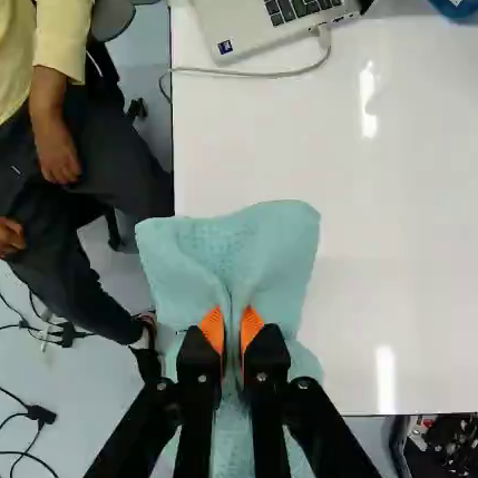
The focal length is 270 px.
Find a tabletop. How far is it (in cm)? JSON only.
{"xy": [398, 237], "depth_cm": 35.0}
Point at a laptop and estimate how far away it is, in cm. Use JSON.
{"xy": [276, 19], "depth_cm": 37.2}
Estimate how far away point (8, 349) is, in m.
1.211
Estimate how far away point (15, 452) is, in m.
1.177
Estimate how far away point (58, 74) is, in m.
0.461
